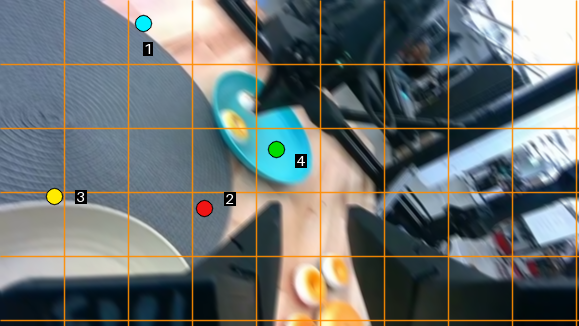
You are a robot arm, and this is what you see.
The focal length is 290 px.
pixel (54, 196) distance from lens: 22 centimeters
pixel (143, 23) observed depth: 39 centimeters
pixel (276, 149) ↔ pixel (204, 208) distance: 19 centimeters
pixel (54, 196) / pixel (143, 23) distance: 28 centimeters
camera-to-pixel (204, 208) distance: 32 centimeters
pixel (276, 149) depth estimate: 48 centimeters
